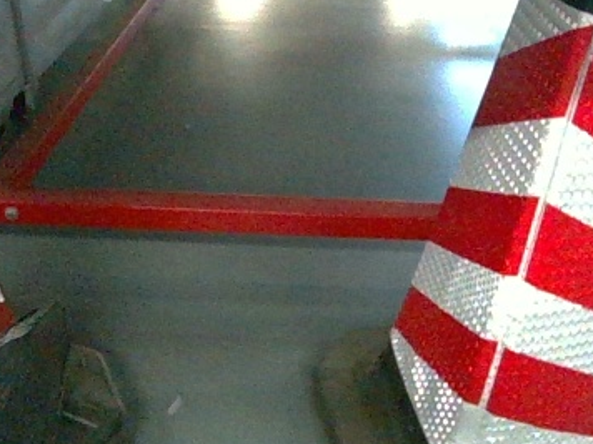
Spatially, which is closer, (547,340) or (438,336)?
(547,340)

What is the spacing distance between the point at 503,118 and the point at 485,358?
0.20 meters

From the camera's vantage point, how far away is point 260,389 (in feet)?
2.69

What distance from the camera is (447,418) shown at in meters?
0.61

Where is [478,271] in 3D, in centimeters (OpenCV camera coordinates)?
(15.1, 4.1, 56.5)

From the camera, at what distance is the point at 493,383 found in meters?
0.56

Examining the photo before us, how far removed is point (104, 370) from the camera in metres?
0.76

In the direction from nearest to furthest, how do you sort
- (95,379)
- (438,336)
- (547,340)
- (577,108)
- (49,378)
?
(49,378) → (577,108) → (547,340) → (438,336) → (95,379)

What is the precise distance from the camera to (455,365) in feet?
1.97

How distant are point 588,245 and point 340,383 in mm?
377

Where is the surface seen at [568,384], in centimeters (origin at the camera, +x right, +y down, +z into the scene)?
(22.8, 13.7, 57.5)

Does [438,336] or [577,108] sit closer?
[577,108]

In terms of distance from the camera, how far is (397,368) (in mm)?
773

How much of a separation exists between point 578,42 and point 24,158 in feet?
2.64

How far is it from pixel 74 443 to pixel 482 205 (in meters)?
0.46

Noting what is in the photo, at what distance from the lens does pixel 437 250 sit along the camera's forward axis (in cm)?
64.6

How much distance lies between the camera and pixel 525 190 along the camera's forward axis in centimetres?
50.1

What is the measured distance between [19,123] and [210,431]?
83.1cm

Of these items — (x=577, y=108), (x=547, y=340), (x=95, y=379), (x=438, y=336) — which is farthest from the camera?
(x=95, y=379)

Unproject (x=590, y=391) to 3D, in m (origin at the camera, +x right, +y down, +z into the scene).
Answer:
(0.250, 0.145, 0.583)

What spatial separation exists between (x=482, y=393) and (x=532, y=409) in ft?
0.16

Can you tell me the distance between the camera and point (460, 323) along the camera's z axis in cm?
59.3

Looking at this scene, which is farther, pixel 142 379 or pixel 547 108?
pixel 142 379
